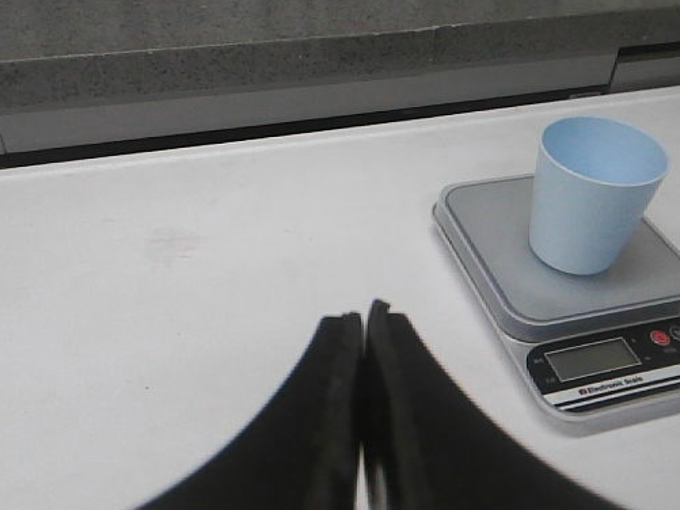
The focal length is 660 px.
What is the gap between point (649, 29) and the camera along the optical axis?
2.136ft

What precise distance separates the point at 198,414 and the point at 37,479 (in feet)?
0.280

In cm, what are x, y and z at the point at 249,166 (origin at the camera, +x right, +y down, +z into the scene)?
(-7.9, -7.8, 58.0)

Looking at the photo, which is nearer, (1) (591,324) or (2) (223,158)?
(1) (591,324)

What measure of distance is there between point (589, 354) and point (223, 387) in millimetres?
221

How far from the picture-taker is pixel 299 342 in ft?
1.427

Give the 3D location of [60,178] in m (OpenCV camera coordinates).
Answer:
(-0.231, -0.064, 0.559)

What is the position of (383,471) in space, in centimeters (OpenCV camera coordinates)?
(0.6, 2.8, 8.9)

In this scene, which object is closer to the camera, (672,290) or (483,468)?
(483,468)

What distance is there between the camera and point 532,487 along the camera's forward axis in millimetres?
66

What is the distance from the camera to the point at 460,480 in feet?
0.223

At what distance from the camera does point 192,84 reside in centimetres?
55.5

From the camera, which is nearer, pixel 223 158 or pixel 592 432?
pixel 592 432

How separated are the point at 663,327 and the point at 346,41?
0.336 metres

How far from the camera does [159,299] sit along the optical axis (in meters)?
0.460

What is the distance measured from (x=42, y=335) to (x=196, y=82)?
238 millimetres

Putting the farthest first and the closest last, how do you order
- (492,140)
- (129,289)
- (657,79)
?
(657,79) → (492,140) → (129,289)

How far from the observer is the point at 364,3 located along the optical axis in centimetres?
62.0

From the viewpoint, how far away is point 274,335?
0.437 m

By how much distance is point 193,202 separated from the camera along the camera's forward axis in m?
0.540

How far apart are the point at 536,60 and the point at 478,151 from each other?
125 mm

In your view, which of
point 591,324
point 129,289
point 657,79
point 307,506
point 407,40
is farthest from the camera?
point 657,79

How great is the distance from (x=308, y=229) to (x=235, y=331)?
0.369ft
